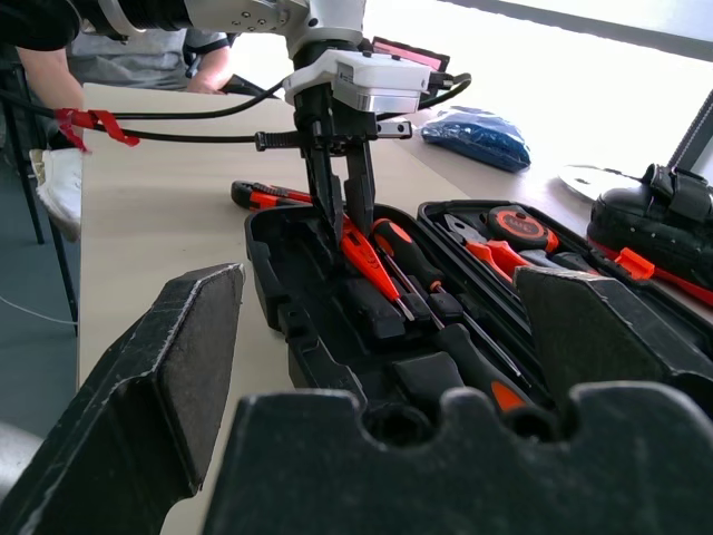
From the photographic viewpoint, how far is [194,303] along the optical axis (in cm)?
7.2

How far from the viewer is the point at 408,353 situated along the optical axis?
0.805 ft

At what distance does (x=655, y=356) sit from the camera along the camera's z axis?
2.36 inches

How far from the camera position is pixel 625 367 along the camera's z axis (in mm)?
64

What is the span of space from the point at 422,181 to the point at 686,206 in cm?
25.7

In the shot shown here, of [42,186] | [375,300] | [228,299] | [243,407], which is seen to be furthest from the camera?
[42,186]

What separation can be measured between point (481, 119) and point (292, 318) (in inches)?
21.07

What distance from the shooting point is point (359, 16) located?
28.9cm

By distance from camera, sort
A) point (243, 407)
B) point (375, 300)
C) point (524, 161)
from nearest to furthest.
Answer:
1. point (243, 407)
2. point (375, 300)
3. point (524, 161)

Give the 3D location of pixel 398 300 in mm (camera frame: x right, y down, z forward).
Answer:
(29, 20, 265)

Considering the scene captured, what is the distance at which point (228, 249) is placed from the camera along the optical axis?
32.5 cm

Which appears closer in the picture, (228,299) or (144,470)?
(144,470)

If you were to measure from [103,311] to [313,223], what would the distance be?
0.149 meters

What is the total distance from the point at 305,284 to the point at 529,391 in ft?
0.477

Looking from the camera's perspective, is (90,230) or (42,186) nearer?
(90,230)

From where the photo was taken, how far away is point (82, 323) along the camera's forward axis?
0.236 m

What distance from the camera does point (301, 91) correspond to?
28.8 cm

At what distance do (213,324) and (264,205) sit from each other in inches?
11.23

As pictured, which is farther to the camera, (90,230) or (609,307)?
(90,230)

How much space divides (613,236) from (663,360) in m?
0.421

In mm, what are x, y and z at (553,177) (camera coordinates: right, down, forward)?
(301, -131, 646)

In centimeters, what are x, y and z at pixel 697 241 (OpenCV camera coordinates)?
(30.7, -2.2, 38.3)

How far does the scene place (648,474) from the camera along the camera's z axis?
44 mm
